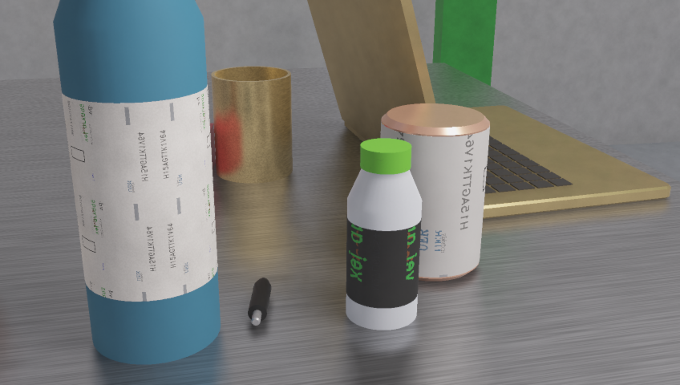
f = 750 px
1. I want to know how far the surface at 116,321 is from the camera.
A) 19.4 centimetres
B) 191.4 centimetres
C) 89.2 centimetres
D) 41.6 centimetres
D)
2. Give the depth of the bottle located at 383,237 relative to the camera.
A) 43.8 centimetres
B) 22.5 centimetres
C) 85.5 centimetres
A)
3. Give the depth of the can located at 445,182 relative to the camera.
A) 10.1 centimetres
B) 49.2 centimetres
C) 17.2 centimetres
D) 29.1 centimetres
B)
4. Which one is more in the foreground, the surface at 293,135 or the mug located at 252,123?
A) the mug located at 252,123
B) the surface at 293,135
A)
